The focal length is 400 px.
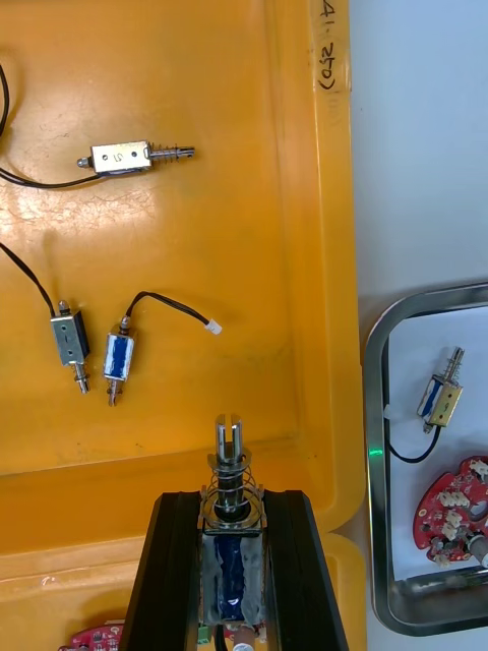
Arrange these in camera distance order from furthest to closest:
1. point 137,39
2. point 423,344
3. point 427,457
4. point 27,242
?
1. point 427,457
2. point 423,344
3. point 27,242
4. point 137,39

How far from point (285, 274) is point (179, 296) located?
0.215 feet

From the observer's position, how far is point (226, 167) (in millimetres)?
226

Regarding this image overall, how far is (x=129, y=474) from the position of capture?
0.845 feet

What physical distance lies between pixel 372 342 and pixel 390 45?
166mm

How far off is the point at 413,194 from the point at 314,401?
13.7 centimetres

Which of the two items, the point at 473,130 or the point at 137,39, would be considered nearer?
the point at 137,39

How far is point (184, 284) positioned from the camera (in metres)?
0.24

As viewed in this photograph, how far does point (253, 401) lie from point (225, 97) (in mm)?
183

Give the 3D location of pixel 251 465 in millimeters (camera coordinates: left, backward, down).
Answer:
(-11, -251, 94)

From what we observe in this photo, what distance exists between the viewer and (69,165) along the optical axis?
0.22 metres

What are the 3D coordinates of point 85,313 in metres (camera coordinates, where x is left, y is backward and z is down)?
(0.090, -0.241, -0.001)

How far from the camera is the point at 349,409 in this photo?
0.20 meters

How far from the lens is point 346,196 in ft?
0.56

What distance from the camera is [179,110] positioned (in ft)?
0.71

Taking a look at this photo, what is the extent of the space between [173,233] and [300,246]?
0.243 feet

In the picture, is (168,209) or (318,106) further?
(168,209)

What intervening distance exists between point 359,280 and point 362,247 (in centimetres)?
2.0

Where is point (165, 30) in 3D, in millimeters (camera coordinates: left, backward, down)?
(36, -207, -150)

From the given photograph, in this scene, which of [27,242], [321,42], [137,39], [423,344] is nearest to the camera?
[321,42]

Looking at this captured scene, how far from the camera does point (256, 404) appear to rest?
264 mm

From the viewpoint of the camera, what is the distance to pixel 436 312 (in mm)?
255

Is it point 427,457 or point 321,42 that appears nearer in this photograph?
point 321,42
